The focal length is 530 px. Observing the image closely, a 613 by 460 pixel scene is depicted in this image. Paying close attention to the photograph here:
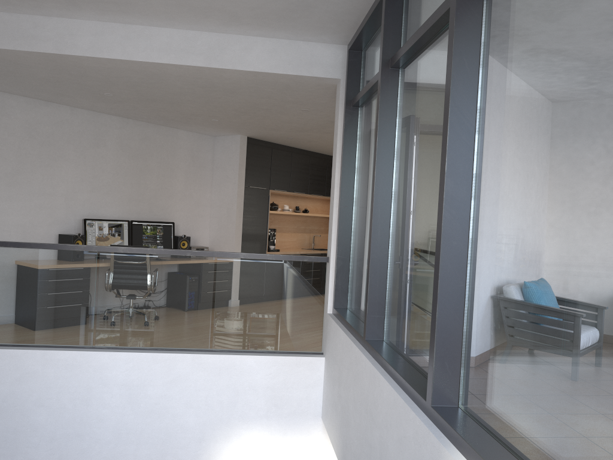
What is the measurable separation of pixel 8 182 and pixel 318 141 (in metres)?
4.42

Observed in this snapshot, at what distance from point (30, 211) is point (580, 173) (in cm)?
641

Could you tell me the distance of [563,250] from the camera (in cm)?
161

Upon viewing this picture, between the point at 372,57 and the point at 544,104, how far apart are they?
8.94 ft

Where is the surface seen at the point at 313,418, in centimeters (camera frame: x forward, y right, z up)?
(479, 7, -170)

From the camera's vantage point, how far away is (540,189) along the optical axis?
1749 millimetres

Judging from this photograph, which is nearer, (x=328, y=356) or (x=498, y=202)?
(x=498, y=202)

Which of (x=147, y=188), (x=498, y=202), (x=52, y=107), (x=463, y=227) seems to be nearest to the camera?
(x=498, y=202)

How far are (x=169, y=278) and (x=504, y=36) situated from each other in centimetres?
351

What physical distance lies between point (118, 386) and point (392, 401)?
2.84 m

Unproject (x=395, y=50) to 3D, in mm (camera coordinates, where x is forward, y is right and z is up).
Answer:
(3476, 582, 1174)

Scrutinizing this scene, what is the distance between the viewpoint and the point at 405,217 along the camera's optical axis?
3.19 metres

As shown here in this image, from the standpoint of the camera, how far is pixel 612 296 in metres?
1.39

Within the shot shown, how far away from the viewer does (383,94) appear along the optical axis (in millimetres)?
3474

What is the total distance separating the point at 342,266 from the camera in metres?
4.72

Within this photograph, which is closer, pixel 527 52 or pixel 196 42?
pixel 527 52

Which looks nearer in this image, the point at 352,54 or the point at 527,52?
the point at 527,52

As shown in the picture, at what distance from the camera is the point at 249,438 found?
472 centimetres

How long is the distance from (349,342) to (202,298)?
5.21 ft

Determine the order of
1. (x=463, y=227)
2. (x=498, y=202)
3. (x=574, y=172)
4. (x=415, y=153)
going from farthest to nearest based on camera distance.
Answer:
1. (x=415, y=153)
2. (x=463, y=227)
3. (x=498, y=202)
4. (x=574, y=172)

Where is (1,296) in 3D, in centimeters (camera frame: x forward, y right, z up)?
(454, -261, -57)

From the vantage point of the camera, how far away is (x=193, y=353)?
468cm

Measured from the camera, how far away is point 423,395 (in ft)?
7.94
